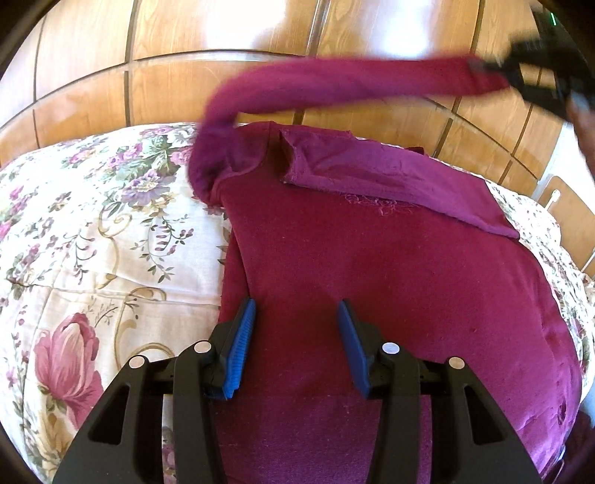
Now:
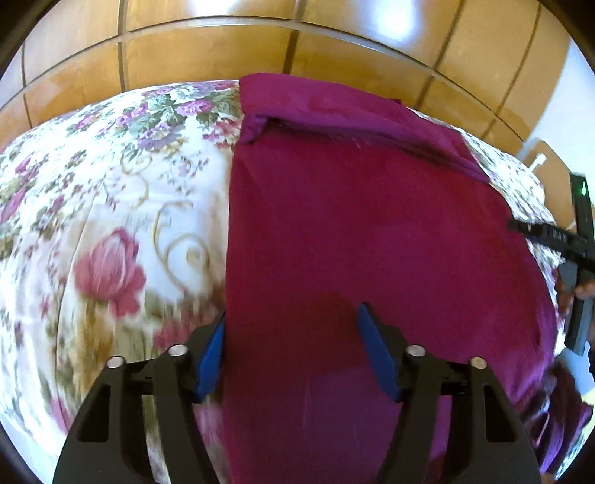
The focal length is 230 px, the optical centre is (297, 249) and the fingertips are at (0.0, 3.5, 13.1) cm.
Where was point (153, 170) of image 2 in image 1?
[129, 235]
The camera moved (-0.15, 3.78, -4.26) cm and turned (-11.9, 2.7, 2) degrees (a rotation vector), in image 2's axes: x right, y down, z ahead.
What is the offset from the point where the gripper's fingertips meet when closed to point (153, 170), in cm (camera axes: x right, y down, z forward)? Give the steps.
In image 1: (129, 235)
Lens distortion: large, but it mostly cancels out here
Without the rotation = (129, 235) rotated by (11.9, -2.7, -2) degrees = (104, 191)
Parallax in x = 104 - 153 = -49 px
Pixels from centre = 104 - 297 = -193 px
Depth = (focal length * move right - pixels from centre * move ahead) / parallax = (230 * (-0.15) - (-193) * (-4.26)) / (-49) = (-34.5 - 822.18) / (-49) = -856.68 / (-49) = 17.5 cm
Right of the camera ≈ -13.5 cm
Down from the camera ≈ -7.3 cm
From the fingertips = (right, down, depth) - fingertips = (-13.5, -7.3, 17.5) - (0.0, 3.5, 13.1) = (-13.5, -10.8, 4.4) cm
If I closed now, would that point be between the fingertips? no
